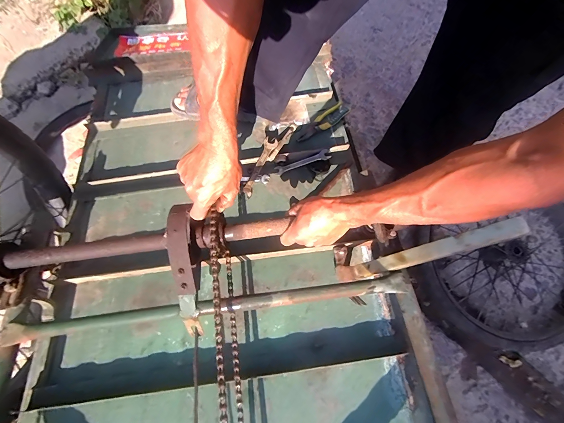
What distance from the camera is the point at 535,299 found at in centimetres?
99.3

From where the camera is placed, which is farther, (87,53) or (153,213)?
(87,53)

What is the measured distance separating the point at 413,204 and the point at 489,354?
1.006m

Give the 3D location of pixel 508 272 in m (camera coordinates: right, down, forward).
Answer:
(0.853, 0.230, 1.009)

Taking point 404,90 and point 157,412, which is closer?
point 157,412

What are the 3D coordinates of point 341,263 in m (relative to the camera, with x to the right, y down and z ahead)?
(0.129, 0.112, 0.579)

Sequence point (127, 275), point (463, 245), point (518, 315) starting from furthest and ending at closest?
point (518, 315), point (127, 275), point (463, 245)

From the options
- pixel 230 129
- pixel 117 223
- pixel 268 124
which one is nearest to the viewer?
pixel 230 129

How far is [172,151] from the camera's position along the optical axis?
29.48 inches

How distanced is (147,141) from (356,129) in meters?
0.805

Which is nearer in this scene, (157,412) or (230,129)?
(230,129)

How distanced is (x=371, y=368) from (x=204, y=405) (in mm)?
319

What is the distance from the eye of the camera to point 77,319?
1.472ft

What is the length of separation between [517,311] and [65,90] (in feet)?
6.571

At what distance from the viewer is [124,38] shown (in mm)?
991

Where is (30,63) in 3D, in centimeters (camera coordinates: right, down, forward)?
(-110.8, -65.0, 117.6)

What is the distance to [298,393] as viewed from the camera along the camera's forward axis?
19.72 inches

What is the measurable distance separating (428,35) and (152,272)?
4.957ft

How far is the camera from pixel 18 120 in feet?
3.685

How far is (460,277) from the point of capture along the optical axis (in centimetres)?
99.0

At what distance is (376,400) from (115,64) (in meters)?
1.155

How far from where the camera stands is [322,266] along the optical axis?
1.965 ft

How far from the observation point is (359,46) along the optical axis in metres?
1.223
